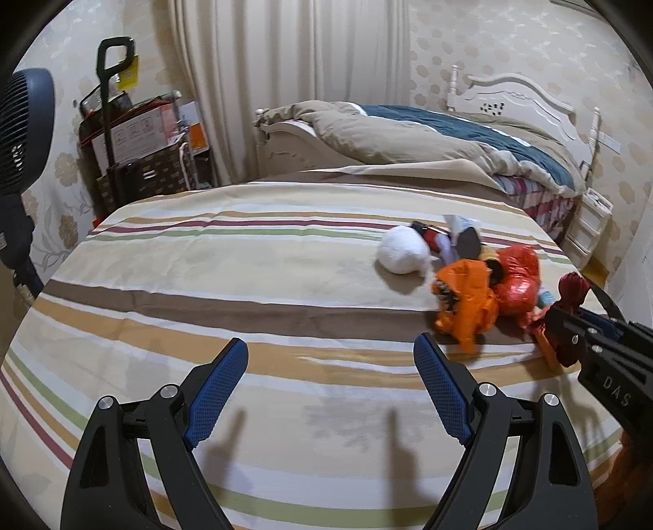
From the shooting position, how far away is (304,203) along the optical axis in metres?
0.311

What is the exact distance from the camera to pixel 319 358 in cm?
15.2

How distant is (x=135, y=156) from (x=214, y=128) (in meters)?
0.942

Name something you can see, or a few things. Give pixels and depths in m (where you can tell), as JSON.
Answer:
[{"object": "fan", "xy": [21, 134]}, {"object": "white wad", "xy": [402, 255], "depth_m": 0.190}]

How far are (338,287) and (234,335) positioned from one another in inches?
3.46

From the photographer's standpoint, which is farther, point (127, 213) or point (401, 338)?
point (127, 213)

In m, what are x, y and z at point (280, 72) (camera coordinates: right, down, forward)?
(-0.347, -1.478, 1.366)

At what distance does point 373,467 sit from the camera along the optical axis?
10.0cm

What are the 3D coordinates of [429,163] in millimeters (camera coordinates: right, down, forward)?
(165, -181, 356)

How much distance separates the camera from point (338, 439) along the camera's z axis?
0.372ft

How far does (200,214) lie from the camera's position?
300mm

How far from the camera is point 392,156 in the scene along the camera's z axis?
1.561ft

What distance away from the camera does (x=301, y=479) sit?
0.313ft

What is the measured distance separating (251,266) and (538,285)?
0.265 metres

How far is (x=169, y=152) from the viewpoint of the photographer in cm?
74.7

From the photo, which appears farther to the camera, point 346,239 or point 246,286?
point 346,239

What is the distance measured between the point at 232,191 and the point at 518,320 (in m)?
0.384
